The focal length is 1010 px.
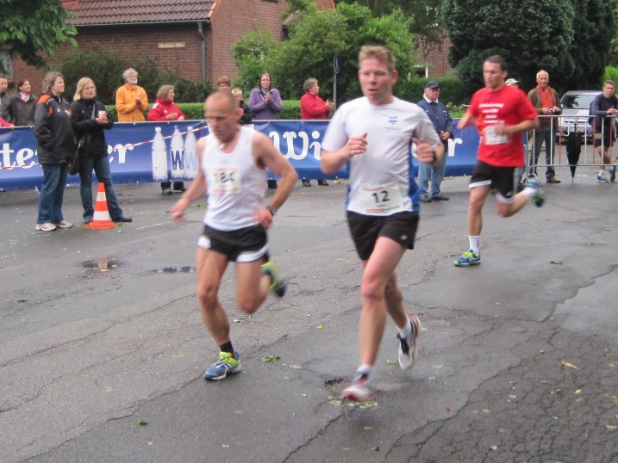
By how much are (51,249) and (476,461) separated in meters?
7.67

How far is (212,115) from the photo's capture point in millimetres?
6488

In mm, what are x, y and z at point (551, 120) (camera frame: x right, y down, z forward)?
(4315, -1973, 17849)

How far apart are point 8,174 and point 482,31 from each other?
2316 cm

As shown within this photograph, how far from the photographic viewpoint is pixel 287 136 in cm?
1822

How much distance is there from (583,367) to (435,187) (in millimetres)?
9260

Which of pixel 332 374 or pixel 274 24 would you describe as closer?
pixel 332 374

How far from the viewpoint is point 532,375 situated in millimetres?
6386

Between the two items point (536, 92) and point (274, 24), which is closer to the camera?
point (536, 92)

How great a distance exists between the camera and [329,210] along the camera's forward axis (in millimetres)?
14684

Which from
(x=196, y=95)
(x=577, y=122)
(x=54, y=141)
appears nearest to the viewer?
(x=54, y=141)

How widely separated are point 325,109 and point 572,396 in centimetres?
1339

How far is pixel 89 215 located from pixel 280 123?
502 cm

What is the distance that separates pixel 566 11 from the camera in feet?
118

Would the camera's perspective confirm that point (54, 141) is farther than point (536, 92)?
No

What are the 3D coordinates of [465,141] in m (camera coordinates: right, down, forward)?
(2.85, -1.64, 18.27)

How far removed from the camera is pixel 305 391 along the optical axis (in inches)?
242

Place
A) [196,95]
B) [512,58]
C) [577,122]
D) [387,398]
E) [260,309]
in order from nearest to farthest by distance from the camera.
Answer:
1. [387,398]
2. [260,309]
3. [577,122]
4. [196,95]
5. [512,58]

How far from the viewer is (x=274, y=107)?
18.1 metres

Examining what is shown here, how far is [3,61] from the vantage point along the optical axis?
110 feet

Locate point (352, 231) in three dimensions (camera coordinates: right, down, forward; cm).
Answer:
(27, 0, 629)

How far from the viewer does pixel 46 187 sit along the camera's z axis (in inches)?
515

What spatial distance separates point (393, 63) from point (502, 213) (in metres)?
4.15
